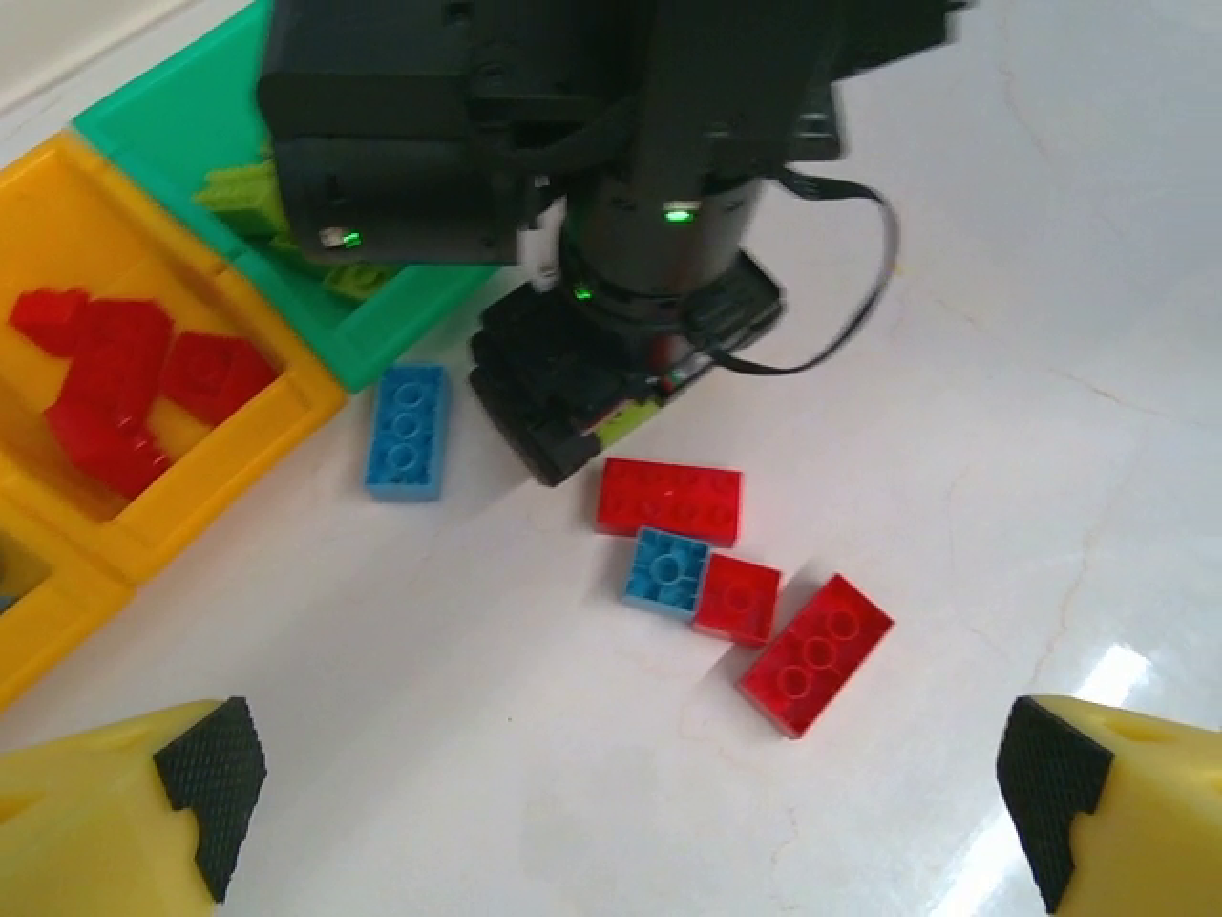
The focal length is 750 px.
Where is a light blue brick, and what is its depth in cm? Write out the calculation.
Pixel: (405, 469)
Opposite edges: (402, 501), (415, 364)
Span in pixels = √((415 - 402)² + (501 - 364)²) = 138 px
Actual span ≈ 6.7 cm
Depth = focal length × actual span / span in pixels = 750 × 6.7 / 138 = 36.4 cm
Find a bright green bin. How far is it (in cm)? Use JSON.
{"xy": [184, 119], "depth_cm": 37.8}
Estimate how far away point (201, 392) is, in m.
0.34
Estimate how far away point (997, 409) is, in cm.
37.3
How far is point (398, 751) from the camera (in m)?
0.31
